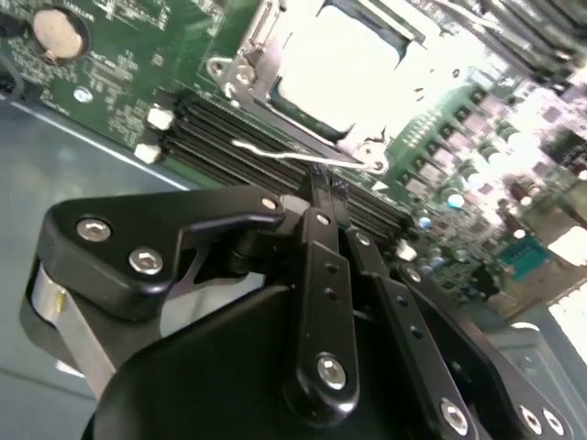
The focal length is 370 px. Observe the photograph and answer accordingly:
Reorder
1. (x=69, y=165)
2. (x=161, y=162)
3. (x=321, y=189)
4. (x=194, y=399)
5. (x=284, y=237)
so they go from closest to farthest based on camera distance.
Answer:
1. (x=194, y=399)
2. (x=284, y=237)
3. (x=321, y=189)
4. (x=69, y=165)
5. (x=161, y=162)

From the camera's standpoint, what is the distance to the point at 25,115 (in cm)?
17.4

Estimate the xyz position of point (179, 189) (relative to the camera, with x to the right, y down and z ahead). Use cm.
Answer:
(-6.1, -1.6, 19.6)

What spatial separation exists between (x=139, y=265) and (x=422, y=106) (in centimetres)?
15.0

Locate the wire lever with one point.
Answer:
(294, 156)

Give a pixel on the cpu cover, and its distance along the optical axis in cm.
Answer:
(336, 63), 15.7 cm

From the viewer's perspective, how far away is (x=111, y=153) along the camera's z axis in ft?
0.615

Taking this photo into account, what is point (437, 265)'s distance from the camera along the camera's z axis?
0.760ft

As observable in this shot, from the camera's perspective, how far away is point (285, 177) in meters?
0.197

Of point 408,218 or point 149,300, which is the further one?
point 408,218

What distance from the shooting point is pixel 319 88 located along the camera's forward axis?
0.537 feet

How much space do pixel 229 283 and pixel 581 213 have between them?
183 millimetres

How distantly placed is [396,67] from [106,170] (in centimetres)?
14.4

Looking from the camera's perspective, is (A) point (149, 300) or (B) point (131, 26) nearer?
(A) point (149, 300)

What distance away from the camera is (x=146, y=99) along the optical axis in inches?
7.02

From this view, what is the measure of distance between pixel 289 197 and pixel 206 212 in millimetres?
44

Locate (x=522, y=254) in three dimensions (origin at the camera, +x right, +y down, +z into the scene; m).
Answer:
(0.137, 0.022, 0.215)

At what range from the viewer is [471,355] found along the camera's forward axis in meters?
0.093

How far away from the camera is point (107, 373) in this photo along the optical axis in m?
0.063
